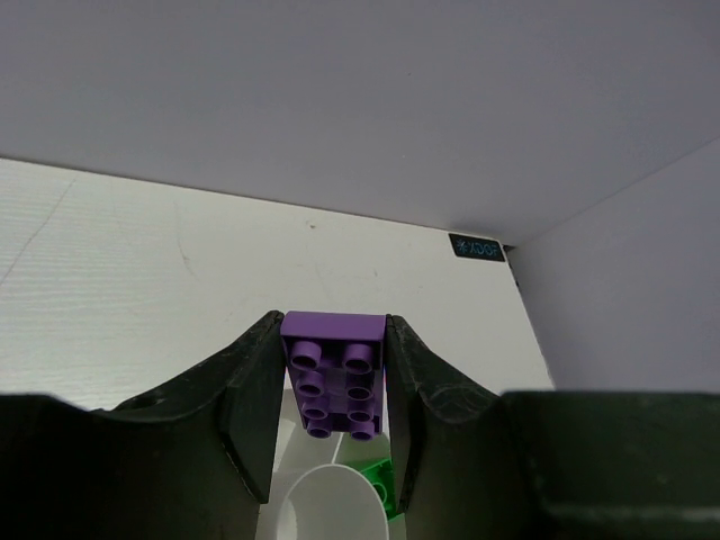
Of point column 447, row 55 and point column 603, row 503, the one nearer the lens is point column 603, row 503.
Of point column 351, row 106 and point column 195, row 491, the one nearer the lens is point column 195, row 491.
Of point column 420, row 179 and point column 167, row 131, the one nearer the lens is point column 167, row 131.
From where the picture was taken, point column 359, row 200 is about 18.1 inches away.
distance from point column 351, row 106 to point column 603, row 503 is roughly 13.3 inches
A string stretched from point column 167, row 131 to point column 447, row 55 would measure 8.1 inches.
